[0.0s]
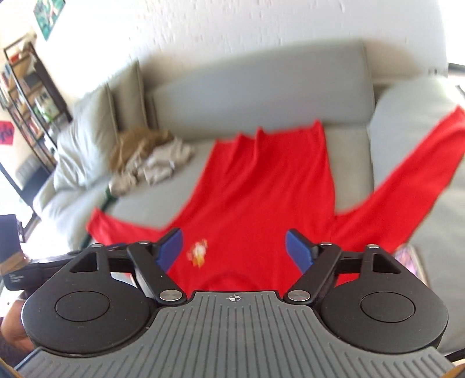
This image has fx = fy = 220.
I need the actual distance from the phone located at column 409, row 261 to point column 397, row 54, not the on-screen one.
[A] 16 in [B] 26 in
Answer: [B]
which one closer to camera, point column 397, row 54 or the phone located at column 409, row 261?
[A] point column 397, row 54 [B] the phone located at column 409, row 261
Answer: [B]
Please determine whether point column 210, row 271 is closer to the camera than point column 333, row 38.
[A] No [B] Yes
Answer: [B]
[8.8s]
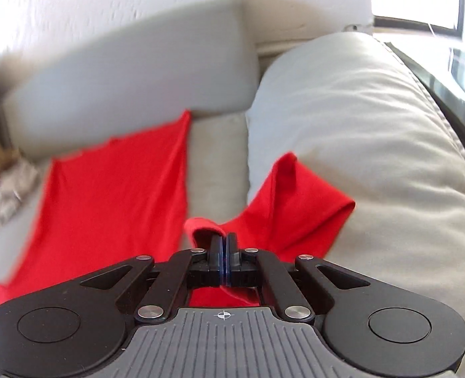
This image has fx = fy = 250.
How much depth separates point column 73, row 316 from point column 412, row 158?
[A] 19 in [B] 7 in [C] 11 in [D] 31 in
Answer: [B]
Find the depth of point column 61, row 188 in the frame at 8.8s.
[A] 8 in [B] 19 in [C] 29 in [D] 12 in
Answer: [B]
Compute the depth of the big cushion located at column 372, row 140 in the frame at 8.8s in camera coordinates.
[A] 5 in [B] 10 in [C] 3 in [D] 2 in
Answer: [B]
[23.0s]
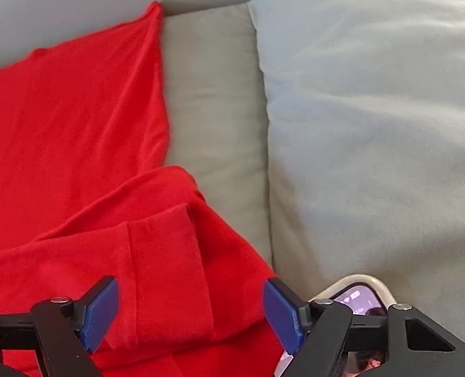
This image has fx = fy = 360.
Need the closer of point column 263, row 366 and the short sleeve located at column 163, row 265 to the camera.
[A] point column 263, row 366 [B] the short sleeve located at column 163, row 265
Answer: [A]
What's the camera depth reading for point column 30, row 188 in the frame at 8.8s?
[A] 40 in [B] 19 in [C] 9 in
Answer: [B]
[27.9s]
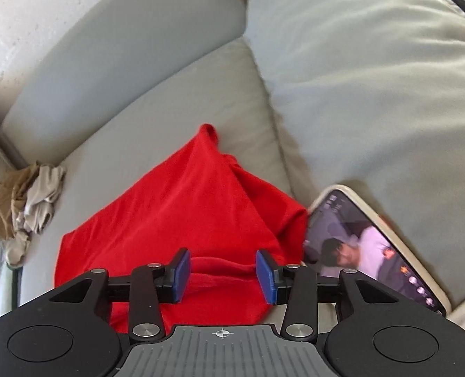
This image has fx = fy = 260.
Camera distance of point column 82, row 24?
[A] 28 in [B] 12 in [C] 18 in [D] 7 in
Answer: [C]
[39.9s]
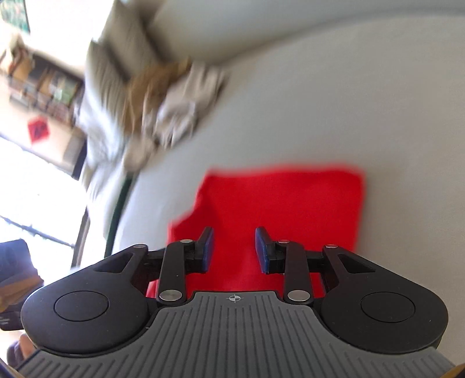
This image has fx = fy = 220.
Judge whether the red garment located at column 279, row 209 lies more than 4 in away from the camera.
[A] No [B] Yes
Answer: [B]
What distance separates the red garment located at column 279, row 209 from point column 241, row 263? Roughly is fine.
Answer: 2 in
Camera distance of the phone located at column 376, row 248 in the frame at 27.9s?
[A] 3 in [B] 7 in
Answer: [B]
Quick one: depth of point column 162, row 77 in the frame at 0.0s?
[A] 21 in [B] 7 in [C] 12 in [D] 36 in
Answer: [D]
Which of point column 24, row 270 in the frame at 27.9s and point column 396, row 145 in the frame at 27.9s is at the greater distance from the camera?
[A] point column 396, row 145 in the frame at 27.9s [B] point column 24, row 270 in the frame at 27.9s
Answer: [B]
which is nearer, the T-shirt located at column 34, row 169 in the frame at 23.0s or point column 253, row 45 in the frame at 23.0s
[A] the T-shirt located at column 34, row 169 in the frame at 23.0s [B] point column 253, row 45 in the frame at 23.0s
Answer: [A]
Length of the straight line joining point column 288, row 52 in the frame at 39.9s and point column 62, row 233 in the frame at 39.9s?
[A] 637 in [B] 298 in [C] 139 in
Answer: [C]
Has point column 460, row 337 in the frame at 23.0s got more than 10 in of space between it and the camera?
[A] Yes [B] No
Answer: [B]
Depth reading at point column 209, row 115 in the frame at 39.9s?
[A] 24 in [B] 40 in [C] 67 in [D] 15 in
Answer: [D]
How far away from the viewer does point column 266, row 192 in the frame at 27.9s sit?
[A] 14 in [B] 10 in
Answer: [B]
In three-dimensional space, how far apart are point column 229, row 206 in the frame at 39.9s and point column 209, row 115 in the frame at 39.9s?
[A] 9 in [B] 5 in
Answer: [A]
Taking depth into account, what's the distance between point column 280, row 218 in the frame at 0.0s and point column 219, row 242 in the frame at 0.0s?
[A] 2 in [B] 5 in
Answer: [B]
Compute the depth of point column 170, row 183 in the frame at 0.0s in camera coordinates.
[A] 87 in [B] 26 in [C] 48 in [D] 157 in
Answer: [B]
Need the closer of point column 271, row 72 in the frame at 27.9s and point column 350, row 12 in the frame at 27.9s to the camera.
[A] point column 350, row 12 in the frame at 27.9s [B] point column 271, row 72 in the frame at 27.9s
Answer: [A]
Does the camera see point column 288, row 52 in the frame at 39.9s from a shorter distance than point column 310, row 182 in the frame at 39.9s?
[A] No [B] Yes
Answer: [A]
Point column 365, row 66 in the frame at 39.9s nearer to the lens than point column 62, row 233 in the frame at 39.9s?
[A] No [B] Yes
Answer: [B]
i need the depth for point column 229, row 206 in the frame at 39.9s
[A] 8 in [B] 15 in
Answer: [A]
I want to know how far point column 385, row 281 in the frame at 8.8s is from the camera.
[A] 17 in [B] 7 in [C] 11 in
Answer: [B]
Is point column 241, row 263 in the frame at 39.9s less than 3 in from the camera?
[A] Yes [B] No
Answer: [B]
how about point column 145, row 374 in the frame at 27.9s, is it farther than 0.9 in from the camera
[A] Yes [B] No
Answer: [A]
